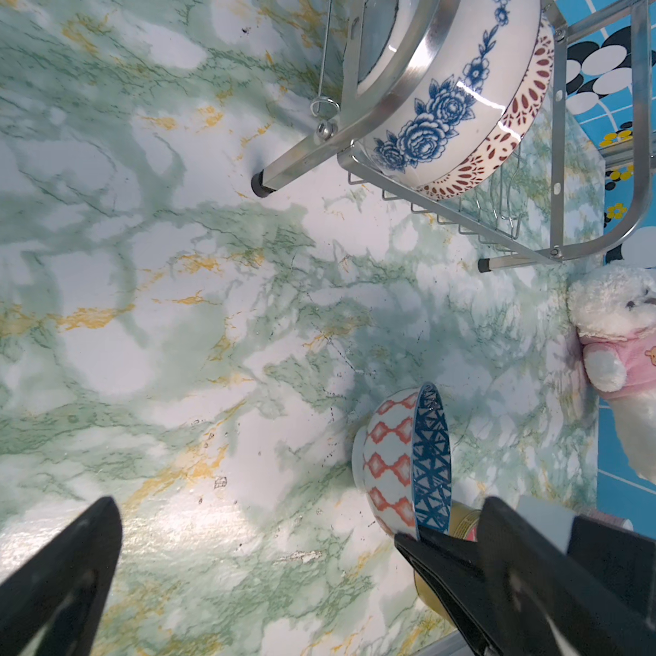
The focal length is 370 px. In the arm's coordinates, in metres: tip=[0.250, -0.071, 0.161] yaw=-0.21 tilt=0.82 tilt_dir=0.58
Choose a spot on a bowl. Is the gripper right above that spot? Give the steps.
Bowl: at (400, 449)
Where the gripper would land: (137, 418)
Error right in the image: about 0.146 m
Error up in the image: about -0.024 m
Image right, in the arm's axes = (cos(yaw), sin(yaw)) = (cos(-0.21), sin(-0.21)) = (0.978, -0.208)
Image up, in the arm's axes = (-sin(yaw), cos(yaw)) = (0.208, 0.978)
Move = error right * image right + error up * image up = 0.146 * (0.978, -0.208) + (-0.024) * (0.208, 0.978) = (0.138, -0.054) m
Target = tip + move = (0.250, -0.071) + (0.138, -0.054) = (0.388, -0.125) m
Distance to move = sqrt(0.138^2 + (-0.054)^2) = 0.148 m
Lined up (within 0.02 m)? 0.148 >= 0.02, so no
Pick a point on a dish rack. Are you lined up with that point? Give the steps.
Dish rack: at (353, 117)
Where the gripper would land: (137, 418)
Error right in the image: about 0.069 m
Error up in the image: about 0.145 m
Image right, in the arm's axes = (cos(yaw), sin(yaw)) = (cos(-0.21), sin(-0.21)) = (0.978, -0.208)
Image up, in the arm's axes = (-sin(yaw), cos(yaw)) = (0.208, 0.978)
Move = error right * image right + error up * image up = 0.069 * (0.978, -0.208) + 0.145 * (0.208, 0.978) = (0.098, 0.127) m
Target = tip + move = (0.250, -0.071) + (0.098, 0.127) = (0.348, 0.056) m
Distance to move = sqrt(0.098^2 + 0.127^2) = 0.160 m
Lined up (within 0.02 m)? 0.160 >= 0.02, so no
